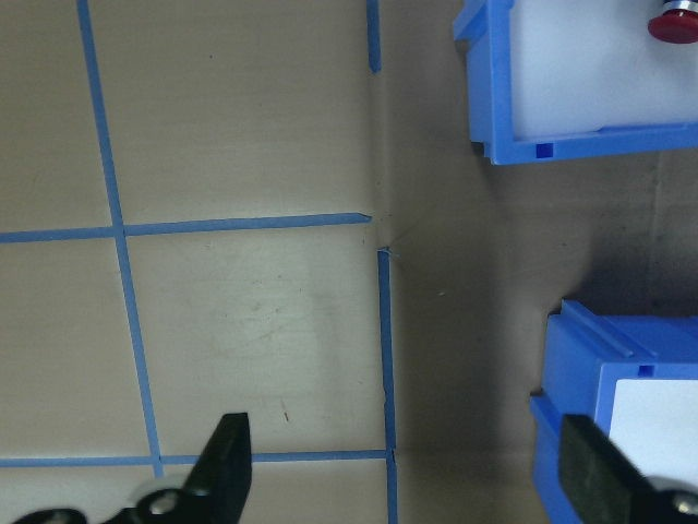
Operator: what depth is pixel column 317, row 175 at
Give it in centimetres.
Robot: Somewhere near 44.2 centimetres.
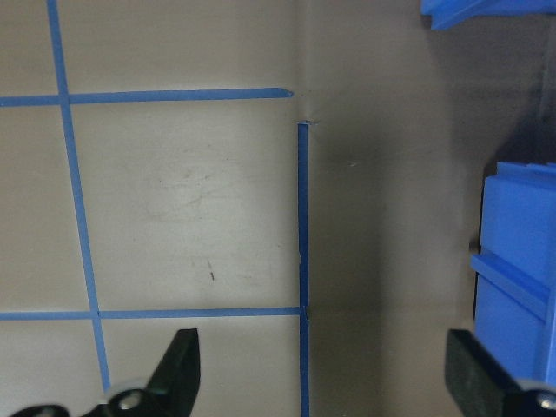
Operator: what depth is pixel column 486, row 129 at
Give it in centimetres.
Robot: Somewhere near 40.5 centimetres.
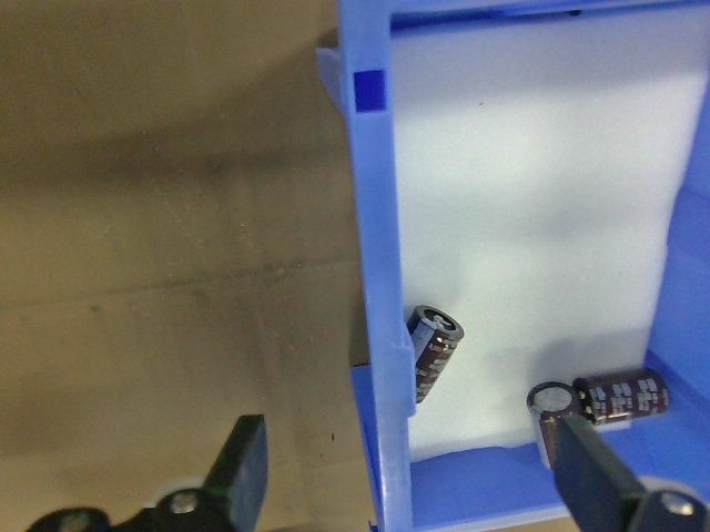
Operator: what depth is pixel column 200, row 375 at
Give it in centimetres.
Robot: Somewhere near 31.5 centimetres.
